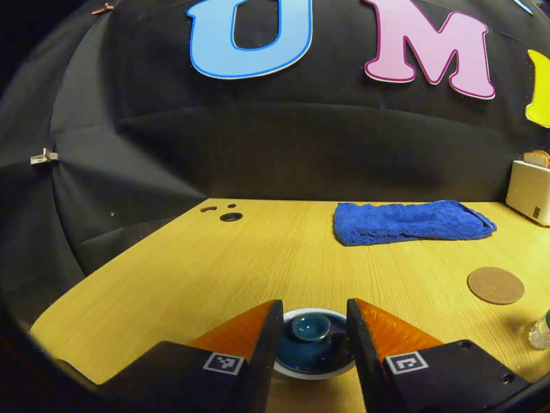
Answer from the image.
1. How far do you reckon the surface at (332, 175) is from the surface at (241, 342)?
Approximately 481 mm.
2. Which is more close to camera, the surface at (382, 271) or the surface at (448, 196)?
The surface at (382, 271).
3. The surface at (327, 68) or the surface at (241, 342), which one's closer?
The surface at (241, 342).
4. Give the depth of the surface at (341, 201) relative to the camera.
Approximately 559 mm.
